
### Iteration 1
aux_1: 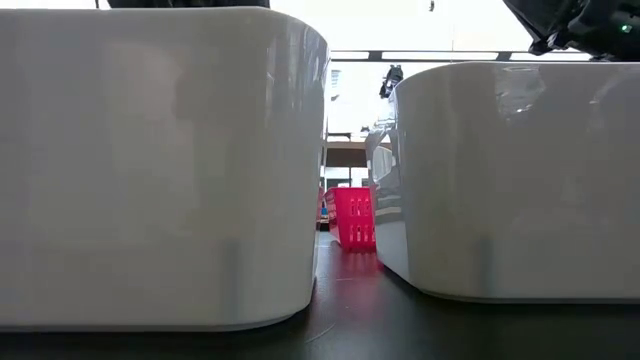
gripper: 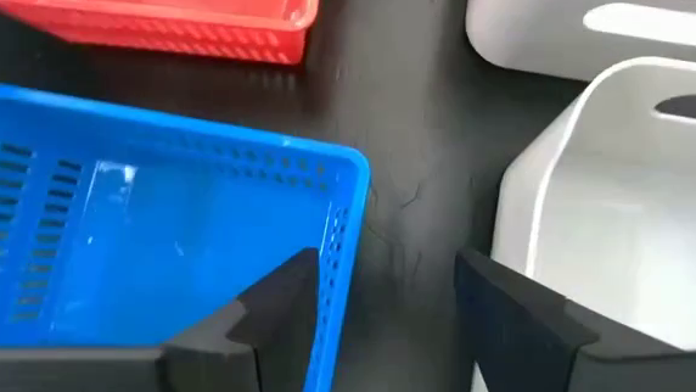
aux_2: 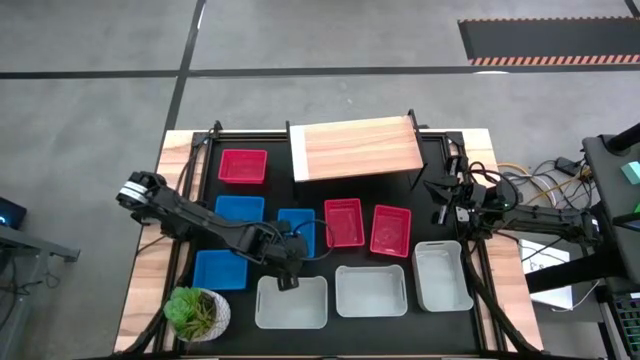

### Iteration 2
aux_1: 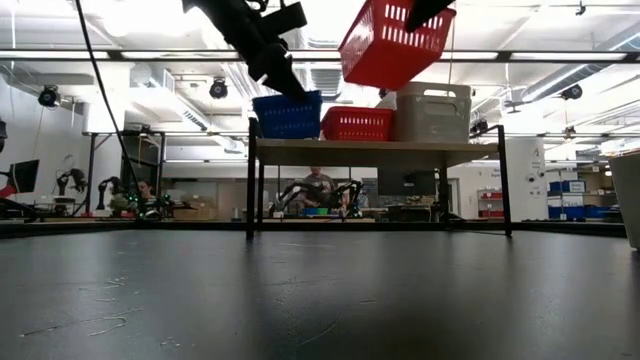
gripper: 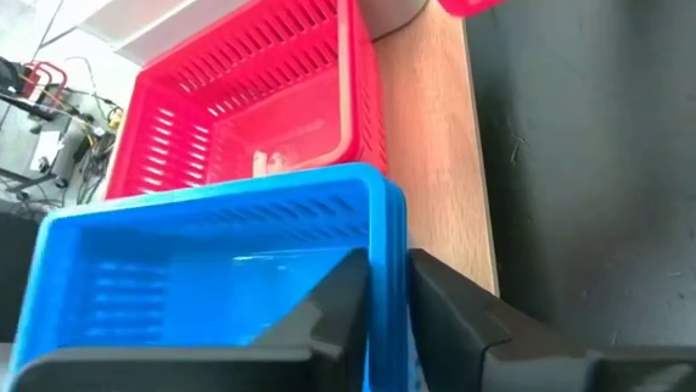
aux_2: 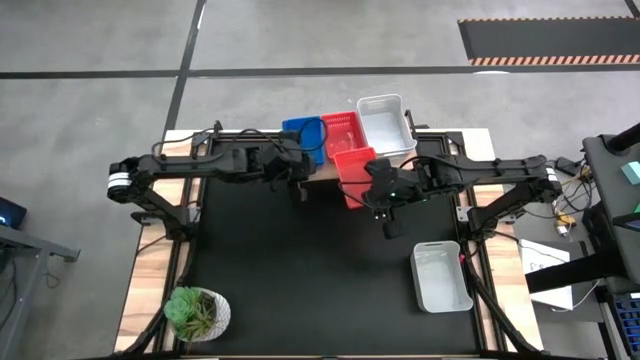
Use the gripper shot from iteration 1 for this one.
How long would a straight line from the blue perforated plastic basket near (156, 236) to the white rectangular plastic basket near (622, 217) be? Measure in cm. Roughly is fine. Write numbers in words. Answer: Twenty-two centimetres.
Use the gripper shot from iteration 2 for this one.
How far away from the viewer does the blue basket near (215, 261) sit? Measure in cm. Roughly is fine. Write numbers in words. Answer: Twenty centimetres.
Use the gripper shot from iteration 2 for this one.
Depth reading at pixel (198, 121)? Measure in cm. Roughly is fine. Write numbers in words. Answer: Twenty-eight centimetres.
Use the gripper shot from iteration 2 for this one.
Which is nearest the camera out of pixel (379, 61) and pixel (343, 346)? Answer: Pixel (343, 346).
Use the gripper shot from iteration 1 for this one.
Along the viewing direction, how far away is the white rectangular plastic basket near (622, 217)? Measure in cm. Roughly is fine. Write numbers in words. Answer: Eighteen centimetres.
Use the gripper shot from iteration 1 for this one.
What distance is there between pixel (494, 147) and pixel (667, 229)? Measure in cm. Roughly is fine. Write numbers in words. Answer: Nine centimetres.
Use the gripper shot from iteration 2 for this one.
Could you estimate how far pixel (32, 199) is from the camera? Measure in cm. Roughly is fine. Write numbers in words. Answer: Two hundred eighty-five centimetres.
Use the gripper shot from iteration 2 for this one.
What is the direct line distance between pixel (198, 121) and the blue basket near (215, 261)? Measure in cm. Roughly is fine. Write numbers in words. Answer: Thirteen centimetres.
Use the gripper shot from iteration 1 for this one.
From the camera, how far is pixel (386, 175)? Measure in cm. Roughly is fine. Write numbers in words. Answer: Nineteen centimetres.
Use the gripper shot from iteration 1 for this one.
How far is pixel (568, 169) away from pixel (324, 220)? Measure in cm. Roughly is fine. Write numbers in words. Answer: Twelve centimetres.
